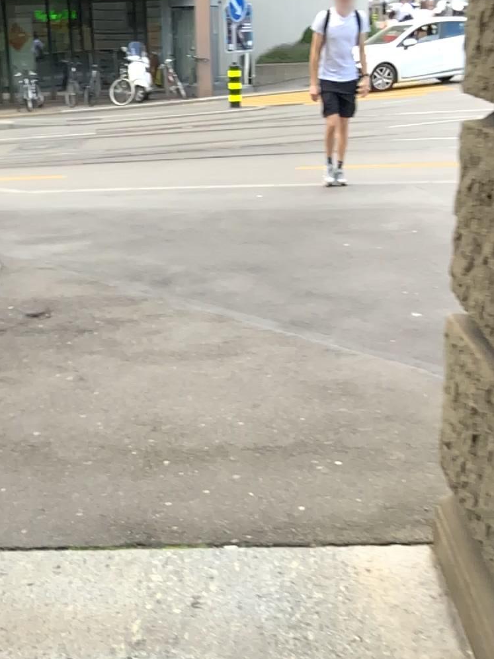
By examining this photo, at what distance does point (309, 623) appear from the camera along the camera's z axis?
2.76 metres

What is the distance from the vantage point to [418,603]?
2.85m

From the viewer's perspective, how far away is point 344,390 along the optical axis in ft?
15.3

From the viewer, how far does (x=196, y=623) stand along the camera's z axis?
9.12 ft

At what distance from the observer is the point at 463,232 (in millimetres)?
2606

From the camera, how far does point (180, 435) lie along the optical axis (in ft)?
13.7

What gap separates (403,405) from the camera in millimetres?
4478
